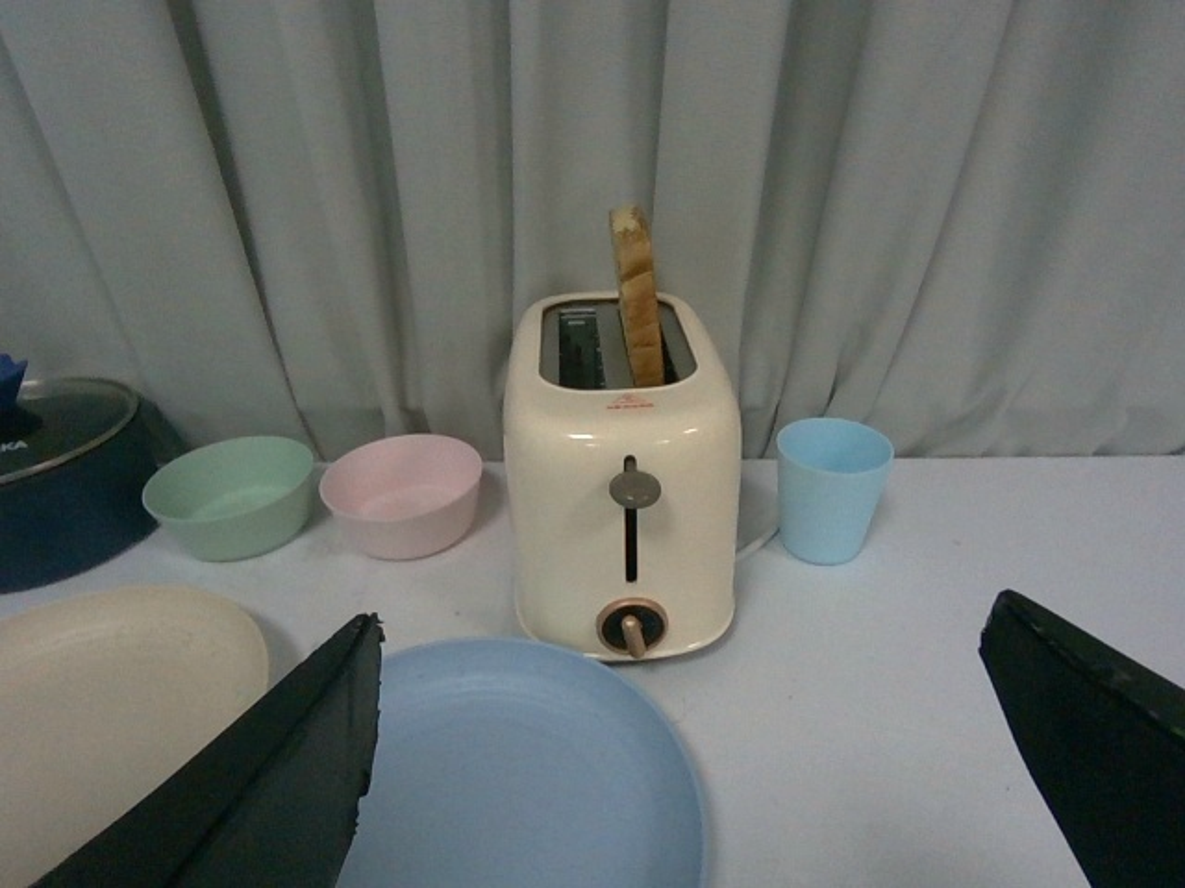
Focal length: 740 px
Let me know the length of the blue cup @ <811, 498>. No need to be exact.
10 cm
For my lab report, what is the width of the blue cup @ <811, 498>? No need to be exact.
6 cm
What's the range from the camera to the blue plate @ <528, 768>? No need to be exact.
37 cm
